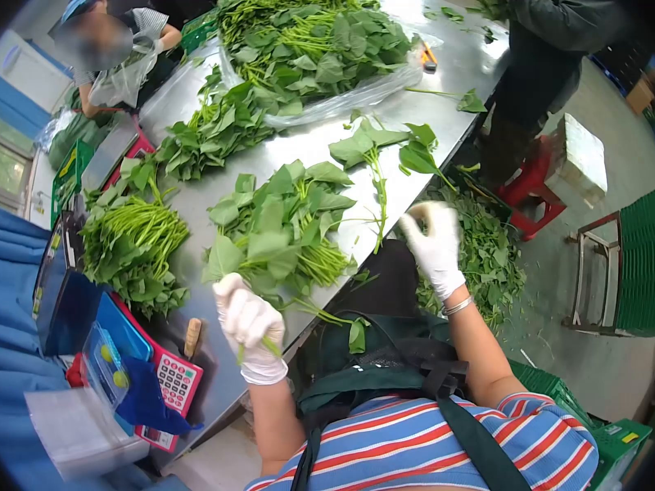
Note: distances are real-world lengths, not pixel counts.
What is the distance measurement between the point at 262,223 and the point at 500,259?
992 millimetres

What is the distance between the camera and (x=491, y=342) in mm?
301

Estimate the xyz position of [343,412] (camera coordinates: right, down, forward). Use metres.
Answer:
(0.021, 0.204, 0.259)

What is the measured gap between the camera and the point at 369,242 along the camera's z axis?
439 millimetres

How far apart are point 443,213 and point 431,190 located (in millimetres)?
765

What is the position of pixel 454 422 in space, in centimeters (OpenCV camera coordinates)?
(12.4, 17.0, 17.4)

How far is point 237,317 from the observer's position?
0.243 metres

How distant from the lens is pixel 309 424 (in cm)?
23.3

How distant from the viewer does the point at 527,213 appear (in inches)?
43.41

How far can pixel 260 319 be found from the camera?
0.836 feet

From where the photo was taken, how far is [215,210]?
17.89 inches

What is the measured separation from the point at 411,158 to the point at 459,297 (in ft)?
0.900

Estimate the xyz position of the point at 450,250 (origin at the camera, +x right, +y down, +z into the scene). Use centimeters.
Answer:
(17.9, 0.7, 33.7)

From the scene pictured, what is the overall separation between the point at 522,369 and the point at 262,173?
1.279 metres

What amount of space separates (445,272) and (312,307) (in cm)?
22.9

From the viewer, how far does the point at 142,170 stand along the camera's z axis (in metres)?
0.504

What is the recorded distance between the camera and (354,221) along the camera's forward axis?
456 millimetres

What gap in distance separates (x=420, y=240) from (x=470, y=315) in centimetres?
13.9
